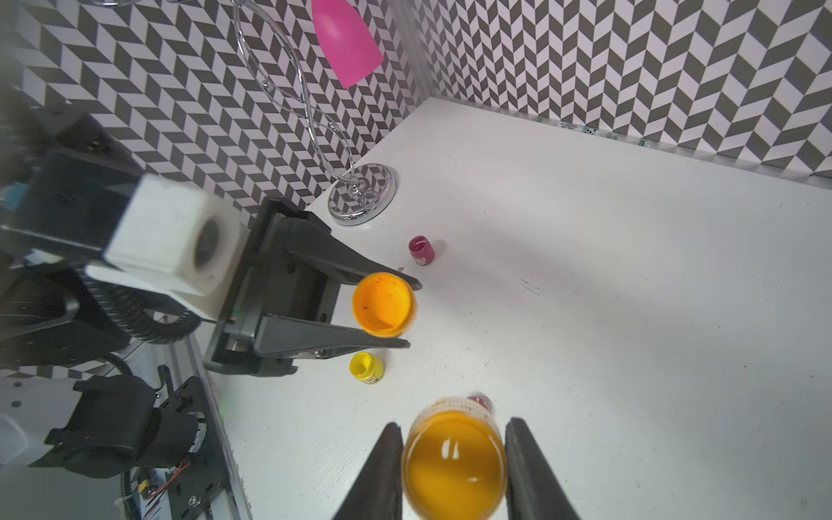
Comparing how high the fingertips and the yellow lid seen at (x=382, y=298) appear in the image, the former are lower.
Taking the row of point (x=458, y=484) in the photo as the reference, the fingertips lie above it.
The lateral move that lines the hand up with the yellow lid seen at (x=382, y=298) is 34 millimetres left.
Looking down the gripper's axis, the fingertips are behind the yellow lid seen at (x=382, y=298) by 70 millimetres.
